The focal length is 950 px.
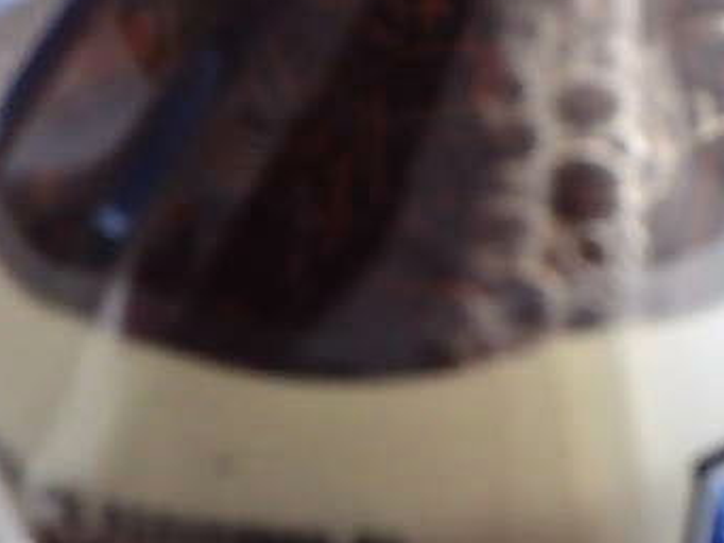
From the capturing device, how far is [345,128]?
0.100 metres

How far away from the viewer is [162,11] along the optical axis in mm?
126

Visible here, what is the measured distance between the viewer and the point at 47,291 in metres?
0.086

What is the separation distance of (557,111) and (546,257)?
1.75 inches

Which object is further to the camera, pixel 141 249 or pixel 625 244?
pixel 625 244

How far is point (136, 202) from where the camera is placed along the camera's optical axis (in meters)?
0.091

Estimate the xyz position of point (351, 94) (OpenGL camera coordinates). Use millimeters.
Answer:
(-1, 19, -107)

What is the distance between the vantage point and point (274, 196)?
0.085 metres

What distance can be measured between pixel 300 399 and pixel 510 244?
0.061m

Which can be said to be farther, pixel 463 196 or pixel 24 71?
pixel 24 71

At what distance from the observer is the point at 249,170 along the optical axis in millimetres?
90

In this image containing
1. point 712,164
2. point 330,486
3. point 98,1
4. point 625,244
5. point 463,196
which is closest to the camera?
point 330,486

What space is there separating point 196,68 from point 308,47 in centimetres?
1.3

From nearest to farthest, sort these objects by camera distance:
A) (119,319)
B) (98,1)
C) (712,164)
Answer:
1. (119,319)
2. (98,1)
3. (712,164)

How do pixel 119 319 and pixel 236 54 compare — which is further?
pixel 236 54

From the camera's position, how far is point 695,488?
0.507ft

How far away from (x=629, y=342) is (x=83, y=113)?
0.290ft

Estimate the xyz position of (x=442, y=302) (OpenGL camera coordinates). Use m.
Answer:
(0.008, -0.003, -0.097)

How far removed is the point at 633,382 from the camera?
146 millimetres

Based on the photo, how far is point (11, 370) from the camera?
0.079m

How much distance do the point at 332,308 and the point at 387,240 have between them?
0.63 inches

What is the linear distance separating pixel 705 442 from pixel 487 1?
0.085 metres

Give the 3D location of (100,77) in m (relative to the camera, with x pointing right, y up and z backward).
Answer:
(-0.030, 0.022, -0.117)
